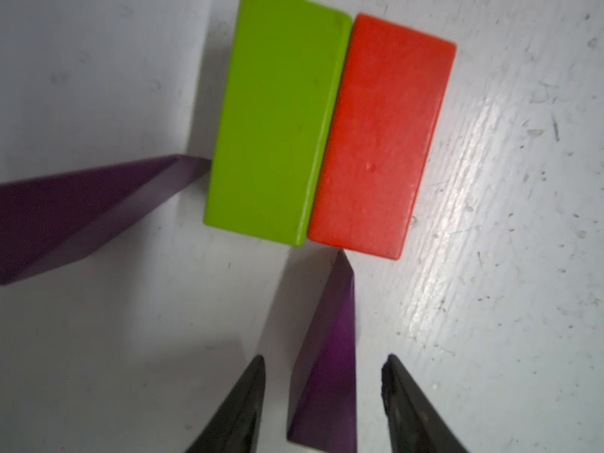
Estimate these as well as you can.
forward gap from the jaw tips along the gripper's axis to the green brick at pixel 291,36:
0.018 meters
pre-approach fingertip alignment for the green brick at pixel 291,36:
left: 0.009 meters; up: 0.098 meters
